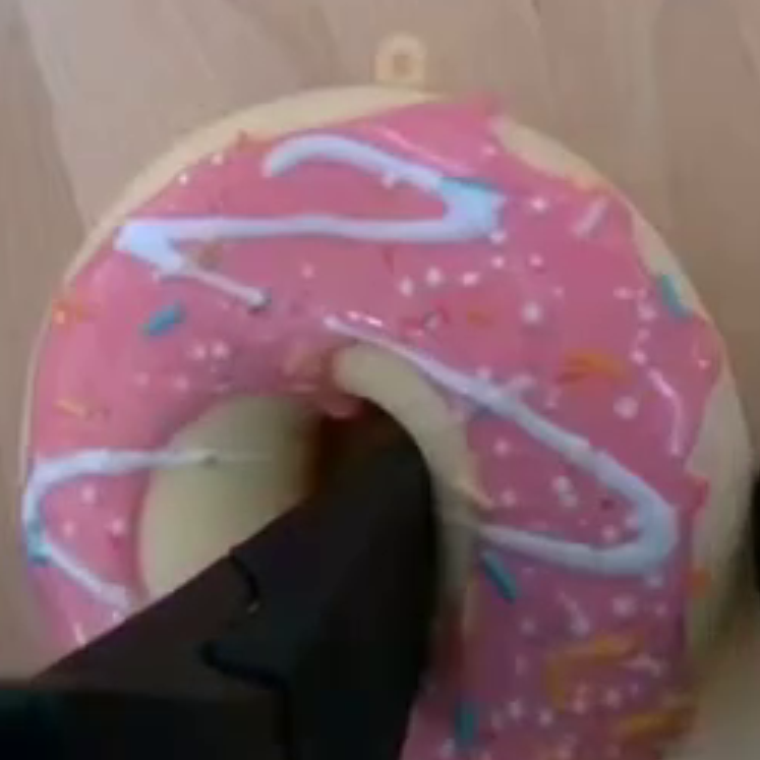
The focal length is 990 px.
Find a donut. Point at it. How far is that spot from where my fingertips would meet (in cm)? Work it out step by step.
Where the fingertips would meet: pixel (609, 475), depth ≈ 10.9 cm
Donut: pixel (370, 251), depth ≈ 9.1 cm
Ahead = object depth - fingertip depth = 9.1 - 10.9 = -1.8 cm
Right of the fingertips ≈ -2.4 cm
Down from the fingertips ≈ -2.4 cm
Straight-line distance = √(ahead² + right² + down²) = √((-1.8)² + (-2.4)² + (-2.4)²) = 3.8 cm
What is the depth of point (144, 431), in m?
0.096
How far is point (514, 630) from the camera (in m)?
0.093
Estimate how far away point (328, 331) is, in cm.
9.2
